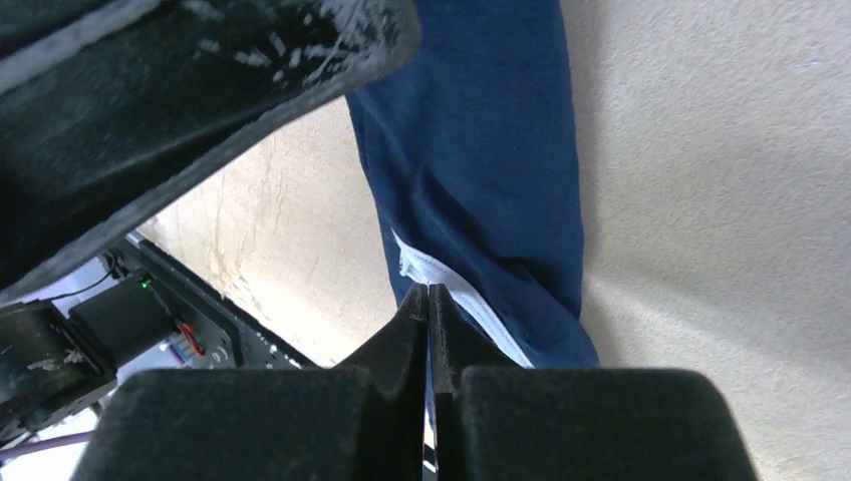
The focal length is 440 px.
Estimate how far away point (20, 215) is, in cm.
6.1
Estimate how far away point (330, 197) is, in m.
0.207
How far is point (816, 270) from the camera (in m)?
0.112
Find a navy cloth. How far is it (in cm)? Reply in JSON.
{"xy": [465, 132], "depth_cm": 13.5}
